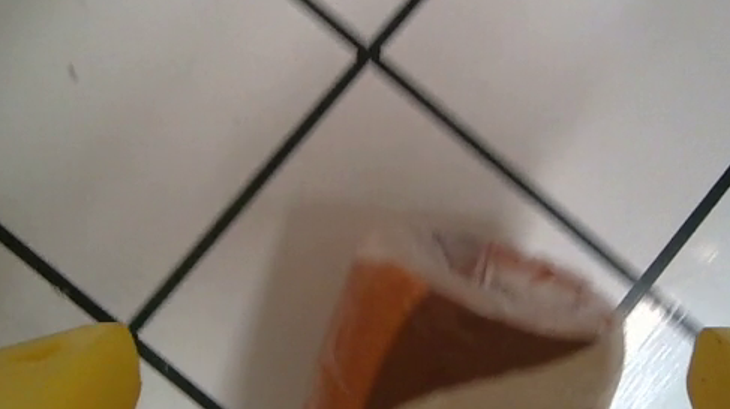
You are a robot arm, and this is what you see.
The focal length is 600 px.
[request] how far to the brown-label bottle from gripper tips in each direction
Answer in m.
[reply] right: 0.007, down: 0.007 and forward: 0.002
